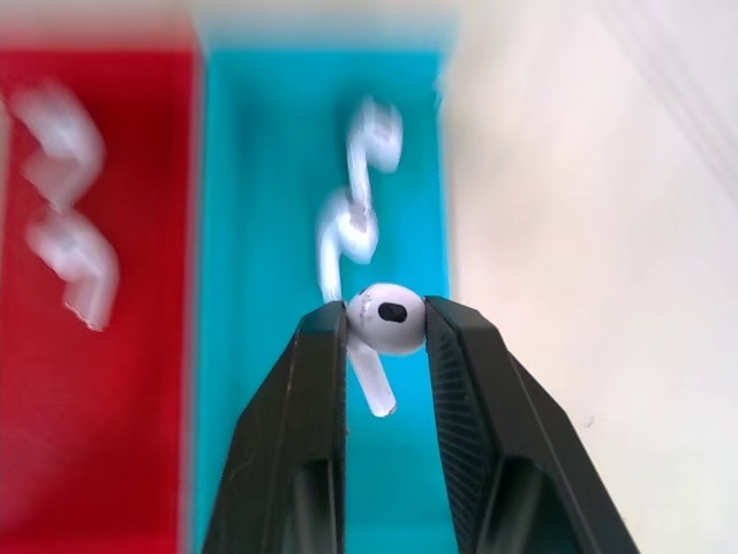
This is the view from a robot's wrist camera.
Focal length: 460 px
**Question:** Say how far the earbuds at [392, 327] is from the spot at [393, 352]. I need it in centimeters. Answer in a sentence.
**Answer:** distance from the earbuds at [392, 327] to the spot at [393, 352] is roughly 0.7 cm

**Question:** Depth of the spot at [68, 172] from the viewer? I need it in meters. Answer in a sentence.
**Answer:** The spot at [68, 172] is at a depth of 0.192 m.

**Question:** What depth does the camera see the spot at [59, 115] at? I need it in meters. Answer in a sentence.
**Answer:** In camera coordinates, the spot at [59, 115] has a depth of 0.196 m.

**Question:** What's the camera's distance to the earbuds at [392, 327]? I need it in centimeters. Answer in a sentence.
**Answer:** In this image, the depth of the earbuds at [392, 327] is roughly 9.6 cm.

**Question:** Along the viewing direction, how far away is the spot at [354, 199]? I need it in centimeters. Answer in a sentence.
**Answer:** The estimated depth of the spot at [354, 199] from the camera is 19.6 cm.

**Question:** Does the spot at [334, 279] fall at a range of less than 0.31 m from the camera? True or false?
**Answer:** true

